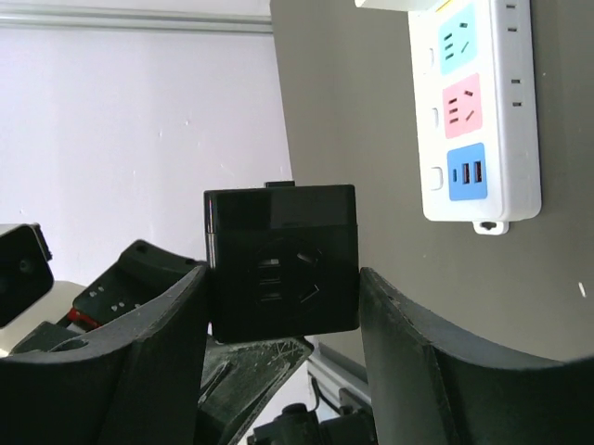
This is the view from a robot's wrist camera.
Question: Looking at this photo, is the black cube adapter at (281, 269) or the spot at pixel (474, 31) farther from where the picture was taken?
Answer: The spot at pixel (474, 31) is deeper.

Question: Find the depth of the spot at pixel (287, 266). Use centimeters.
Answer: I'd estimate 13 cm.

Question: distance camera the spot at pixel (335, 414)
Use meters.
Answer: About 0.63 m.

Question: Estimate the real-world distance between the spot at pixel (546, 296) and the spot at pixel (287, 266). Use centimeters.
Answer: Approximately 18 cm.

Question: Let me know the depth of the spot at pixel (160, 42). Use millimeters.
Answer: I'd say 771 mm.

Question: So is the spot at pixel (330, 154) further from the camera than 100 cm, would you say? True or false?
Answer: false

